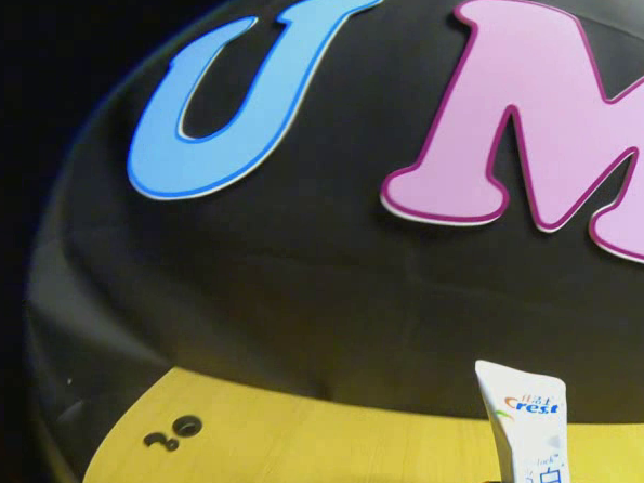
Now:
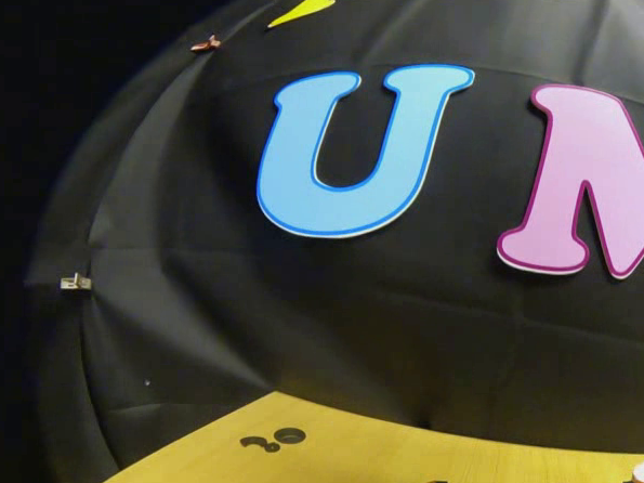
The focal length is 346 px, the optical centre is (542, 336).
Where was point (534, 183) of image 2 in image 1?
[438, 109]
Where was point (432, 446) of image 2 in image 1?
[334, 423]
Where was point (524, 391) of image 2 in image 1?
[429, 363]
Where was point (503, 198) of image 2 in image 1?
[399, 133]
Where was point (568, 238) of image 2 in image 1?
[481, 179]
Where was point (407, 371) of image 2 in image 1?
[298, 345]
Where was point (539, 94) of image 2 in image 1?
[466, 7]
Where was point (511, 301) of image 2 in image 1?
[404, 259]
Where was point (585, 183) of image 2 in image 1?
[510, 109]
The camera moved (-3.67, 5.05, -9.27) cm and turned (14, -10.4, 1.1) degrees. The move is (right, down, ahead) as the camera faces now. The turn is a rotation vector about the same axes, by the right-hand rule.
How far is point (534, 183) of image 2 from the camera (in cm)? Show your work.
Match in image 1: (438, 109)
Lens distortion: too large to triangulate
Depth ≈ 40.8 cm
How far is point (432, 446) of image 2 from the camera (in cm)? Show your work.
Match in image 1: (334, 423)
Lens distortion: too large to triangulate
Depth ≈ 49.3 cm
